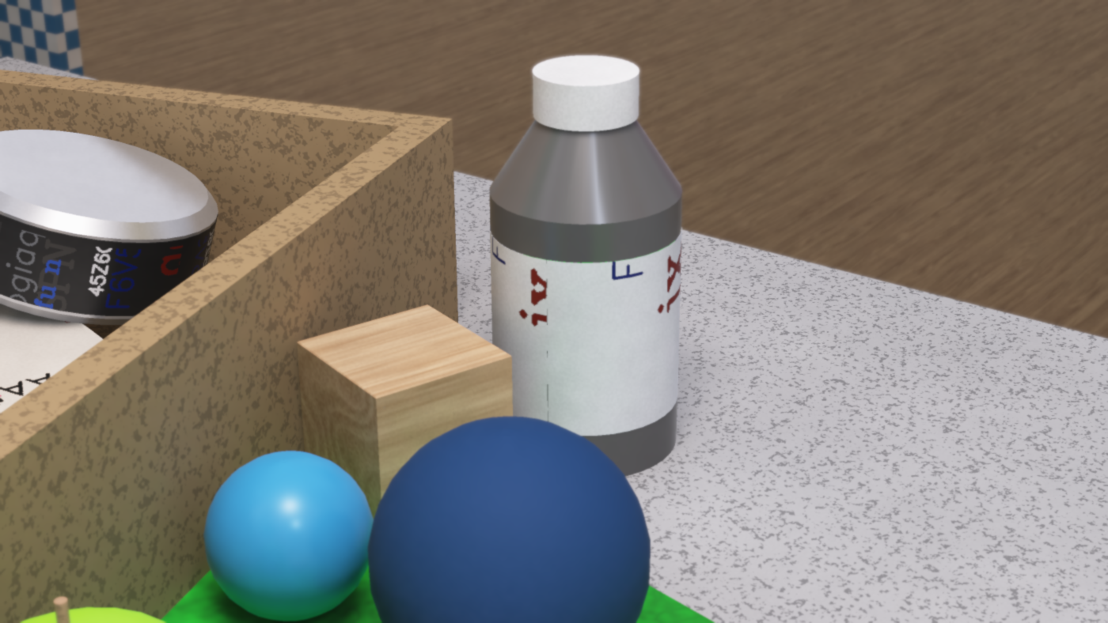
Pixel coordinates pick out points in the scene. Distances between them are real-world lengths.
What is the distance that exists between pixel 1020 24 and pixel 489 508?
438.8cm

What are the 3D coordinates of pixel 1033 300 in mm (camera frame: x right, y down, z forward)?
(793, -19, 2971)

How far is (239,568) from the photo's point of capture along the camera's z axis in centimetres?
43.8

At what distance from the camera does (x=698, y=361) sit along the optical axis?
1.969 feet

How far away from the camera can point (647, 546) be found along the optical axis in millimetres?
416

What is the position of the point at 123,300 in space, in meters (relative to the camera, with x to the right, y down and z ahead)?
(-0.133, -0.004, 0.553)

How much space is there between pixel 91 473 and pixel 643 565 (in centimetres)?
13.1

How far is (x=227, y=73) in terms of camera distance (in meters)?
4.20

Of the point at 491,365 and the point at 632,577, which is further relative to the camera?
the point at 491,365

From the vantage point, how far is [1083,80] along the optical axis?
4105mm

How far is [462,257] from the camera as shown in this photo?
0.69 metres

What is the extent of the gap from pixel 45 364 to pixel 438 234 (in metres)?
0.14

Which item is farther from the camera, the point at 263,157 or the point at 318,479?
the point at 263,157

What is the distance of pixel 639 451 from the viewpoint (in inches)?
20.81

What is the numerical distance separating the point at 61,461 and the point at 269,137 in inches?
8.84

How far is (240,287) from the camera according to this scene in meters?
0.48

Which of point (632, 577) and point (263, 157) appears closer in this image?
point (632, 577)

